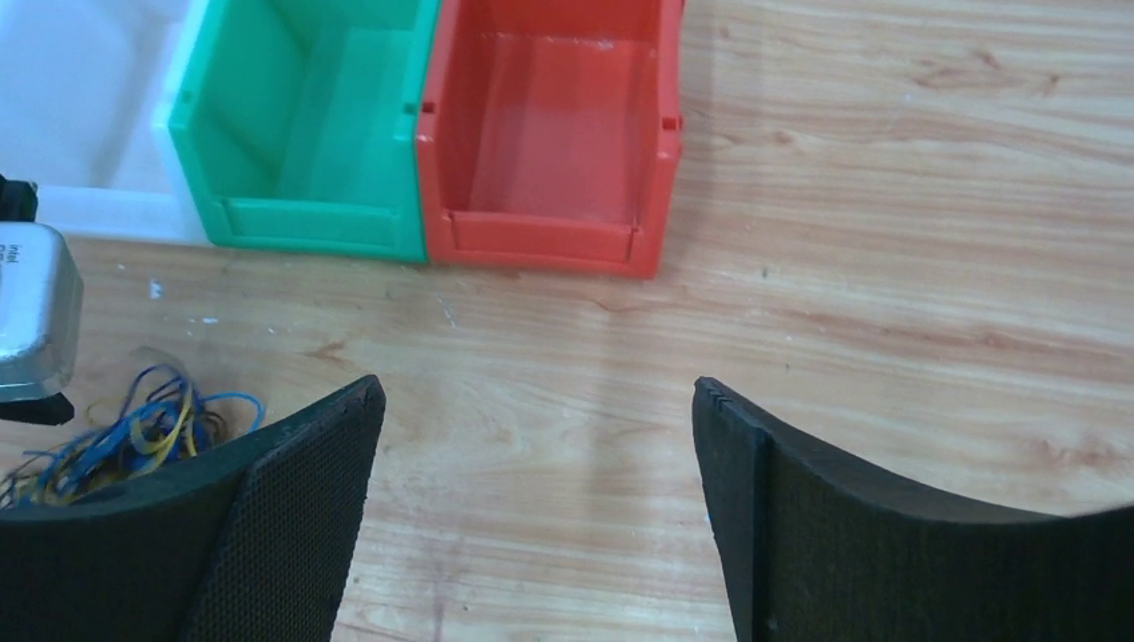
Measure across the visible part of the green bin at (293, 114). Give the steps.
Real size ≈ 12.1 cm
Edge pixels: (170, 117), (413, 130)
Size in the image = √((413 - 170)² + (130 - 117)²) = 243 px
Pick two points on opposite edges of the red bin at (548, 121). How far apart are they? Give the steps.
Real size ≈ 12.0 cm
Edge pixels: (417, 139), (679, 139)
Size in the image = 679 - 417 = 262 px
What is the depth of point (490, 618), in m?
0.281
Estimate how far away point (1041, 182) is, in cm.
33.0
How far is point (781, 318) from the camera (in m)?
0.315
